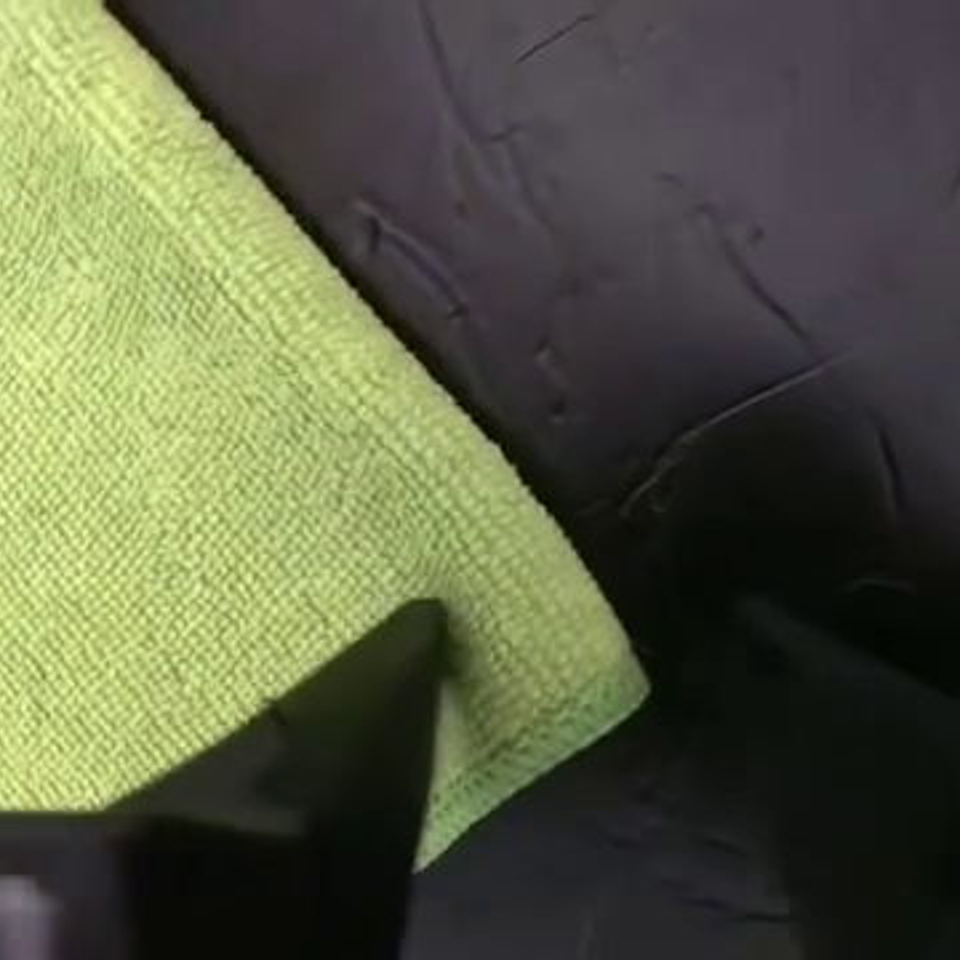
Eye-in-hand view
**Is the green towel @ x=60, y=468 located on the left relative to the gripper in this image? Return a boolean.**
true

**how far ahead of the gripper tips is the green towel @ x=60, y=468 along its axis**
0.012 m

